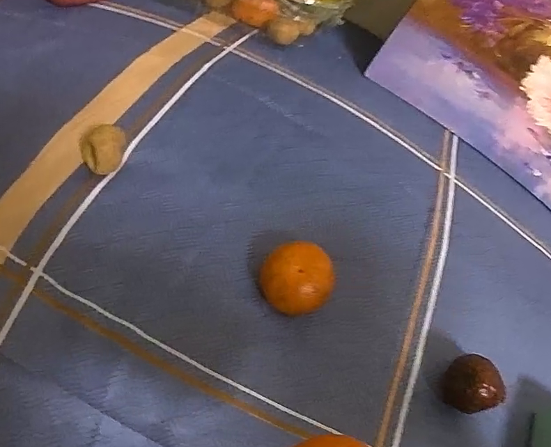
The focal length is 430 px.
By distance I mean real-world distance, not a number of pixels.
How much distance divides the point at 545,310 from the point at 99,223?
0.32 m

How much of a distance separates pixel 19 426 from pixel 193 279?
107mm

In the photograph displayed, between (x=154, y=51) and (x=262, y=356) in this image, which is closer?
(x=262, y=356)

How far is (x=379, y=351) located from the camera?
0.22 metres

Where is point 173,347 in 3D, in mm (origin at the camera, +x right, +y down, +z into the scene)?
(-47, 54, 183)

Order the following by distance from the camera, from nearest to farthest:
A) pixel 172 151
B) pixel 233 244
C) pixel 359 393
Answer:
pixel 359 393 → pixel 233 244 → pixel 172 151

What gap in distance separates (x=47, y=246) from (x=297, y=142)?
0.17 m

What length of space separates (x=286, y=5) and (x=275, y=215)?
7.85 inches

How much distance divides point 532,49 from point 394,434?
12.84 inches

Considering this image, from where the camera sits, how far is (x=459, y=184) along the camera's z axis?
0.32 m

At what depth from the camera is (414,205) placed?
0.29 metres

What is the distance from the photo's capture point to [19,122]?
0.22 meters

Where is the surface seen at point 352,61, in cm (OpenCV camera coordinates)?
(6.4, -15.3, 37.1)

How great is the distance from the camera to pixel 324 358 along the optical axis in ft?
0.67

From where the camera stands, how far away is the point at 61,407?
153mm

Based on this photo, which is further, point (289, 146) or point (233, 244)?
point (289, 146)

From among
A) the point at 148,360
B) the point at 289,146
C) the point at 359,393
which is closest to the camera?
the point at 148,360

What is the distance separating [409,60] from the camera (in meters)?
0.34

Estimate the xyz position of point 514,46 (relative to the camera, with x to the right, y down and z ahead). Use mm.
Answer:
(189, -167, 304)

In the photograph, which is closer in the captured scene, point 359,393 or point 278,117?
point 359,393

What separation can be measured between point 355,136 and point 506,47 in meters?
0.16

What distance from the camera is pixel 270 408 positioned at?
0.18 m

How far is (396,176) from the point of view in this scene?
0.30 meters
